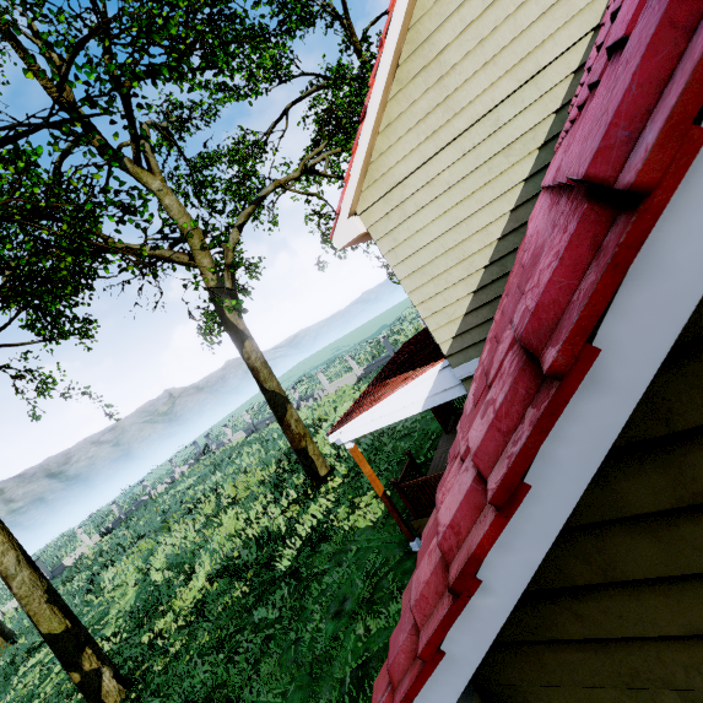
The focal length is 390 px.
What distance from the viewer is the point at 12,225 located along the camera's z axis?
21.9 m

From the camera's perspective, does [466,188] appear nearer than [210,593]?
Yes

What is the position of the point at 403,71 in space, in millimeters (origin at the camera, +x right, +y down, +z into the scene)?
(710, -3879, 5433)

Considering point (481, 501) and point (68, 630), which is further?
point (68, 630)

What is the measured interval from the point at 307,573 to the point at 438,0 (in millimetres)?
11605

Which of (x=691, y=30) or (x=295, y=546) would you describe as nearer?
(x=691, y=30)

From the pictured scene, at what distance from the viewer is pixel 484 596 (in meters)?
1.29

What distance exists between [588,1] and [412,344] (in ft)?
26.3

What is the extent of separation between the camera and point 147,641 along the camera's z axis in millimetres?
11938

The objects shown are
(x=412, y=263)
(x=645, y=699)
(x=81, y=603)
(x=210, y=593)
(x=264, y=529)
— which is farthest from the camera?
(x=81, y=603)

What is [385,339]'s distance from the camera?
27941 millimetres

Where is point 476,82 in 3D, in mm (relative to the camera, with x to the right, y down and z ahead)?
(1636, -3523, 5152)

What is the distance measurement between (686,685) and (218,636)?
11.2 m

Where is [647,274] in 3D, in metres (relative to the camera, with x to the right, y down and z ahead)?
(0.61, -0.16, 0.81)

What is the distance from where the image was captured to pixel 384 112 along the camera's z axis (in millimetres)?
5705

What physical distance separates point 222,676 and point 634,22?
37.0 ft

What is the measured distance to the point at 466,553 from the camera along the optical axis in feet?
4.18

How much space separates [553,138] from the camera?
16.6ft

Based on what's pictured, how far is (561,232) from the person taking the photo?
3.38 feet

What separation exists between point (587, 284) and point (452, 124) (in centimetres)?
549

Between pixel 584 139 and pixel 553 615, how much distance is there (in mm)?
1689

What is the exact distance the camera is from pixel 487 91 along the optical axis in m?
5.14

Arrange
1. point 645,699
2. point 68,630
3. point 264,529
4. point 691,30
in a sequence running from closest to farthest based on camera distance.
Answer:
point 691,30
point 645,699
point 68,630
point 264,529
